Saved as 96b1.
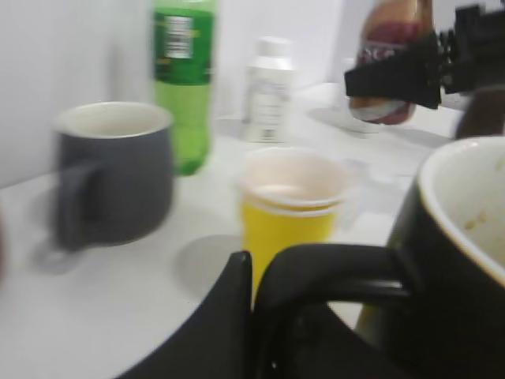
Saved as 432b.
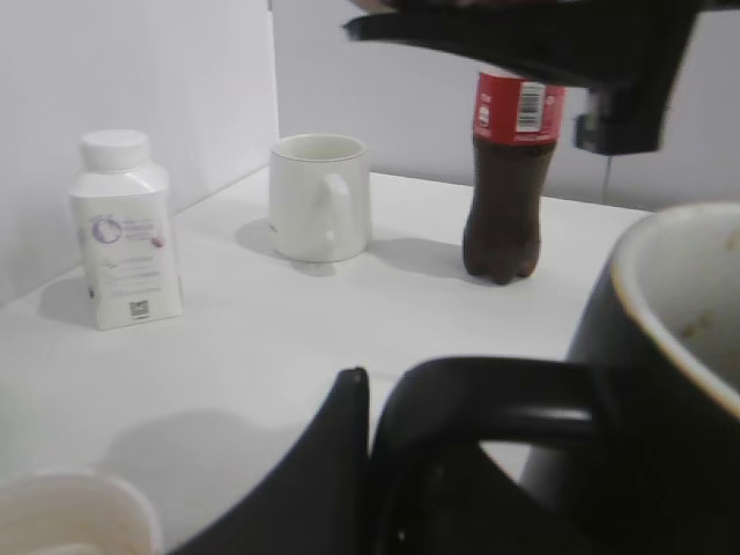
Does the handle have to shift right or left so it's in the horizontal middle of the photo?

left

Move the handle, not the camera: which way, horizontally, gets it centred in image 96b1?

right

